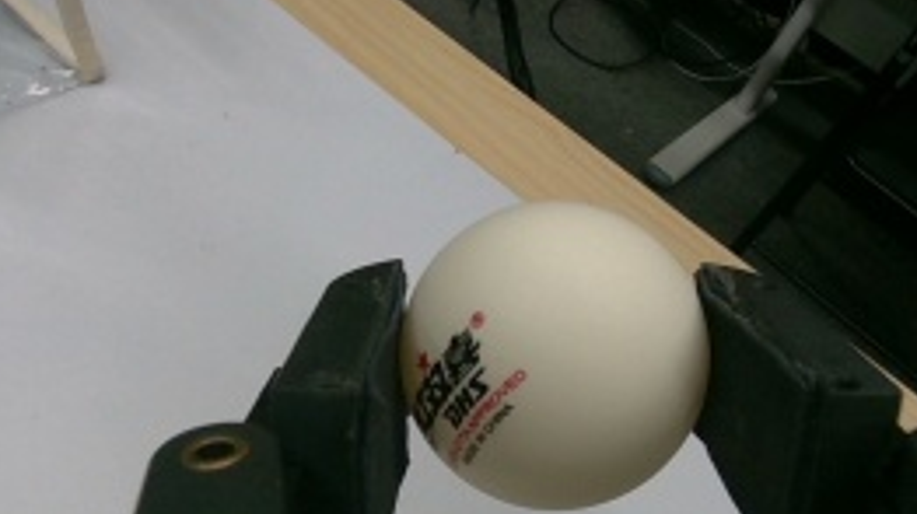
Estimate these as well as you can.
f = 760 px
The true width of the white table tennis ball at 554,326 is 4 centimetres.
